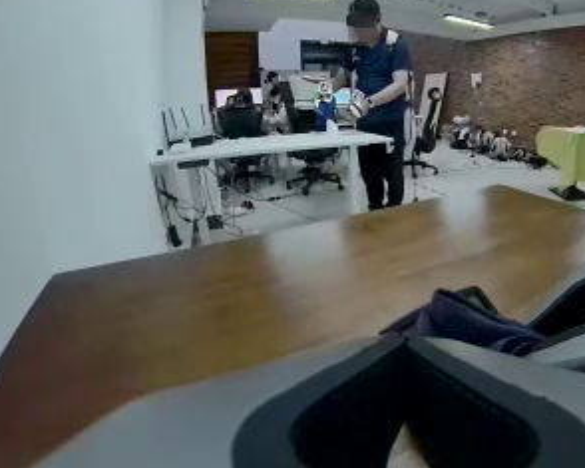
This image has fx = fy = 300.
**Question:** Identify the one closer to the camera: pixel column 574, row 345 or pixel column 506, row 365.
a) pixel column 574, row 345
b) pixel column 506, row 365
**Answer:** b)

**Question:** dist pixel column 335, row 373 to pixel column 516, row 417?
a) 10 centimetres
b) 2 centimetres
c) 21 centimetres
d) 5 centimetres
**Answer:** d)

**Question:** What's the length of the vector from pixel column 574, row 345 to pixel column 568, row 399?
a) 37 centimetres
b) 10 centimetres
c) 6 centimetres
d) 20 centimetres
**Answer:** b)

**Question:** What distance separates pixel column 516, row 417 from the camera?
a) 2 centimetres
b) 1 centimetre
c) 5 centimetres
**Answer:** c)

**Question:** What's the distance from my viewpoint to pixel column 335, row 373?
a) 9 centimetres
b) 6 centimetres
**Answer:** a)

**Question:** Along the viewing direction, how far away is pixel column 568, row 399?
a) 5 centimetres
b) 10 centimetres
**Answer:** a)

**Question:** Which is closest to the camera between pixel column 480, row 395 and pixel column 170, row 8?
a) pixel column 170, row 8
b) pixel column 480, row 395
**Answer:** b)

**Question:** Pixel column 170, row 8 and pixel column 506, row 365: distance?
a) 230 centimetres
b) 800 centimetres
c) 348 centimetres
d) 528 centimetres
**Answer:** a)

